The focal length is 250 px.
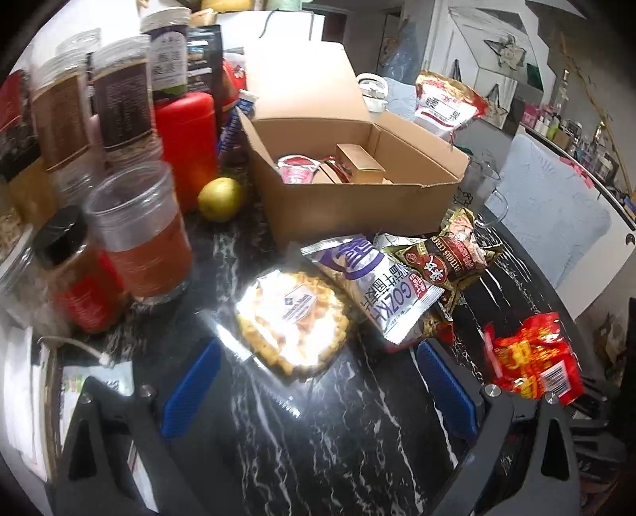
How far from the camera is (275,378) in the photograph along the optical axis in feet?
0.543

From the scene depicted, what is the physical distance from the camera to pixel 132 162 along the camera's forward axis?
0.533 ft

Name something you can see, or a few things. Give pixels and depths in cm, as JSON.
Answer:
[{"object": "red canister", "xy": [187, 139], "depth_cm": 21.9}, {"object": "yellow-green fruit", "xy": [221, 199], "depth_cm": 25.2}, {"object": "white-purple GOZKA pouch", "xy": [378, 286], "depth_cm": 16.9}, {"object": "open cardboard box", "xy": [358, 206], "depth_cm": 23.3}, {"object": "wrapped waffle", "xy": [292, 318], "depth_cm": 17.9}, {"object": "dark red-gold packet", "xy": [453, 254], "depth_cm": 17.5}]

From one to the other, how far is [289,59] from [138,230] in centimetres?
45.0

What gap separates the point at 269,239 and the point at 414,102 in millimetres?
837

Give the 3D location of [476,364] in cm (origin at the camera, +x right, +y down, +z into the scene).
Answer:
(15.8, 9.6, 19.0)

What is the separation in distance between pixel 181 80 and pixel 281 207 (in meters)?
0.192

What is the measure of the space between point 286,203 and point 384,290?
0.111 meters

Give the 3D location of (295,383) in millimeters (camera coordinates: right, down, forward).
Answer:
(-17, 88, 170)

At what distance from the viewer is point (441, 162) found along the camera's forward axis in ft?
0.959

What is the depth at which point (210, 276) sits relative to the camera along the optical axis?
229 millimetres

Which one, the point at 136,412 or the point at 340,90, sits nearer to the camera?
the point at 136,412

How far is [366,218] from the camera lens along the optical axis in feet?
0.823

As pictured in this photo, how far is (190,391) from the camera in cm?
7.6

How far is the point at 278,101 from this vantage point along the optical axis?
0.345 metres

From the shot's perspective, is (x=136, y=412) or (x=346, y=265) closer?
(x=136, y=412)

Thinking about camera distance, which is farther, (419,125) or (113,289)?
(419,125)

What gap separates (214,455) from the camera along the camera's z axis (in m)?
0.122
